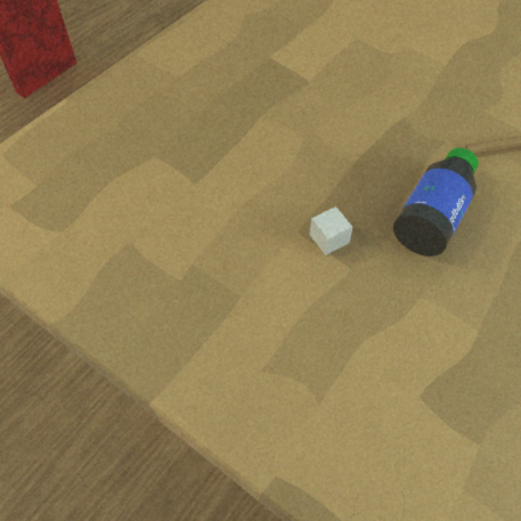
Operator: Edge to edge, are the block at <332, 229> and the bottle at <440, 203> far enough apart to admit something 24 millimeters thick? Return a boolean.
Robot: true
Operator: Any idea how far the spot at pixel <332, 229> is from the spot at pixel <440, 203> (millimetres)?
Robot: about 93 millimeters
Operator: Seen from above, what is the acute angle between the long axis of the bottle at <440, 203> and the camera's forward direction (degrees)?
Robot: about 32°
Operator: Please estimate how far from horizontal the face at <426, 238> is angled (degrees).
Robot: about 90°
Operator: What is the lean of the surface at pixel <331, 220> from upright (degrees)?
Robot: about 90°
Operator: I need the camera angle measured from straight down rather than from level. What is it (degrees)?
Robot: about 33°
